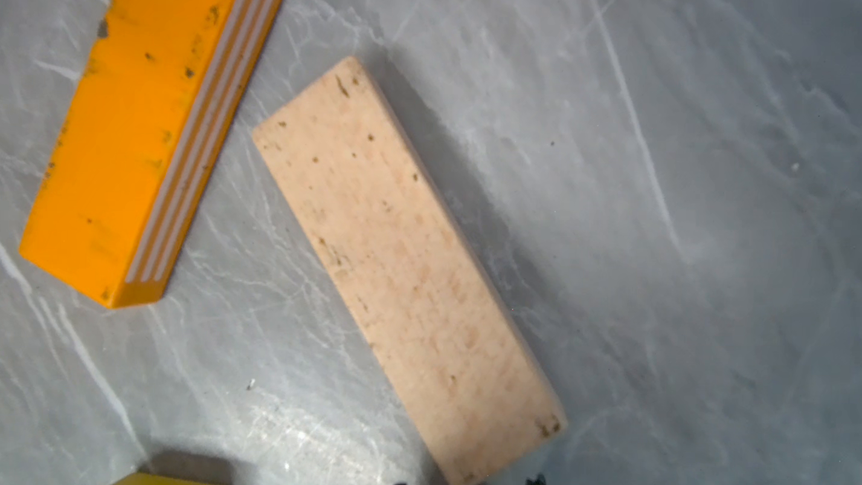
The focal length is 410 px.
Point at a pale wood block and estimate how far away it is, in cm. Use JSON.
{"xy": [472, 387], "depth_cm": 8.9}
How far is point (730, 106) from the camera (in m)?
0.095
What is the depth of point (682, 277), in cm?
9.8
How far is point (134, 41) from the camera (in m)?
0.093
